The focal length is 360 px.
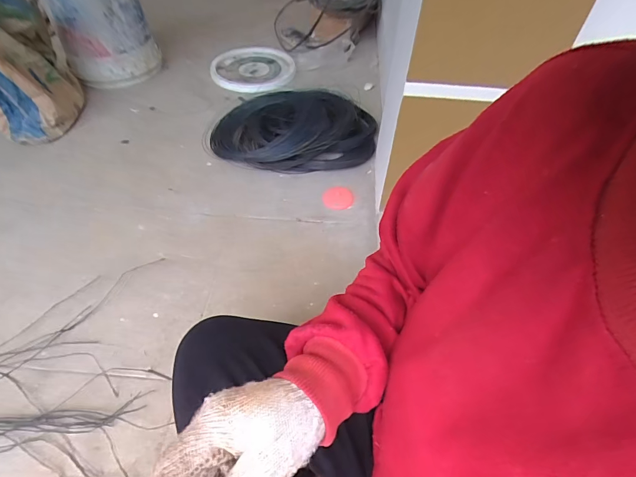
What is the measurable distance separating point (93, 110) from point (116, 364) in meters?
0.811

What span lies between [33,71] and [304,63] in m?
0.812

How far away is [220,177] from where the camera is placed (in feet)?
3.004

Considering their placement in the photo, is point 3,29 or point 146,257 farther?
point 3,29

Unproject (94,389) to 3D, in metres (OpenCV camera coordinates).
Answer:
(-0.371, 0.251, 0.601)

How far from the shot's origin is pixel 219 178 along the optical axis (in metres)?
0.916

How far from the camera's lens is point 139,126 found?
1040 millimetres

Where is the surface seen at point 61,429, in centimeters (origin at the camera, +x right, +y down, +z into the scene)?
(-39.9, 29.7, 56.3)

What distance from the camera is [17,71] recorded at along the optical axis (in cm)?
88.8

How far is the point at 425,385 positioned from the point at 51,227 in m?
0.908

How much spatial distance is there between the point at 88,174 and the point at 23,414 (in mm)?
618

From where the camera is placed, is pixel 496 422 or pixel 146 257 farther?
pixel 146 257

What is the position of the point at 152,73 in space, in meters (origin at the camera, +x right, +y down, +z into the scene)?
(-0.524, -0.522, 1.143)

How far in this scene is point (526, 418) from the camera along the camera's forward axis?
181mm

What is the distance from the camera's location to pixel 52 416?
1.880 feet

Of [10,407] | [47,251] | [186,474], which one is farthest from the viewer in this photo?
[47,251]

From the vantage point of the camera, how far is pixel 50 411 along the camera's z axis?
0.577 metres

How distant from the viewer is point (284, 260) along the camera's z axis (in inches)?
30.74

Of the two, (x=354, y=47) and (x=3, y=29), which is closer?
(x=3, y=29)

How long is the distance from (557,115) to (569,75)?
22 mm

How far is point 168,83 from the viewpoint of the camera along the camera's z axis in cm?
109.9

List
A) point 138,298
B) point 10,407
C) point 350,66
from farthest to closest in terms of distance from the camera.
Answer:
point 350,66 → point 138,298 → point 10,407

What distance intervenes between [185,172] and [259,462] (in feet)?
2.739
